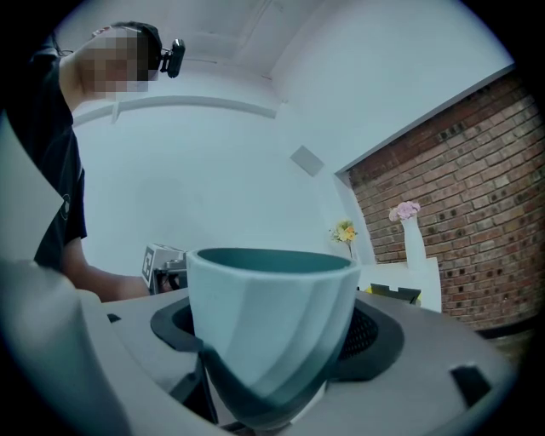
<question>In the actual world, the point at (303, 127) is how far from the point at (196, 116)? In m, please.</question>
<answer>~0.802m.</answer>
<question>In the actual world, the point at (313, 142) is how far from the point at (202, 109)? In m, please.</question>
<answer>~0.853m.</answer>
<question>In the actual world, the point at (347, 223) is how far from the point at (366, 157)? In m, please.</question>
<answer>~0.518m.</answer>
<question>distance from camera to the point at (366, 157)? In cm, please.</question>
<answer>~72.8cm.</answer>
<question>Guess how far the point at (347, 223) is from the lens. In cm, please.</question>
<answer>~65.0cm.</answer>
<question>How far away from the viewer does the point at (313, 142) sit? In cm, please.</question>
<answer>~87.2cm.</answer>
